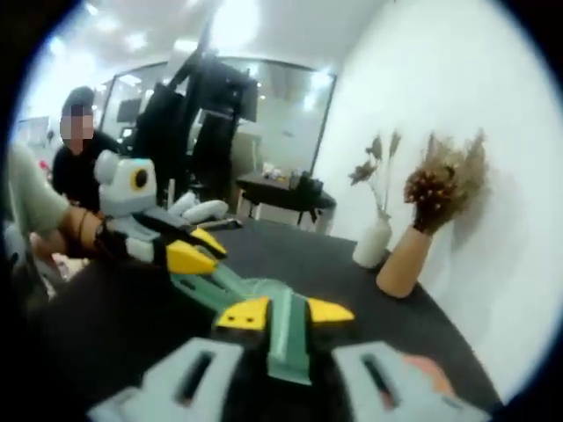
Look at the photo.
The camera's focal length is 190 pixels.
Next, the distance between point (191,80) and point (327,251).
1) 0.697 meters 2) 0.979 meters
1

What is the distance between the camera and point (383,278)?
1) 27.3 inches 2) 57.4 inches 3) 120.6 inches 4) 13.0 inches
4

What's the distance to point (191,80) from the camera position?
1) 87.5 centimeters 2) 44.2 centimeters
2

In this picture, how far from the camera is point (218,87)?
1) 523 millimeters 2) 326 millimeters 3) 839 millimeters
3

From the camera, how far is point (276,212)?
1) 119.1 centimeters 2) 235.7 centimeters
2

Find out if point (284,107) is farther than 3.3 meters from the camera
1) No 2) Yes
1

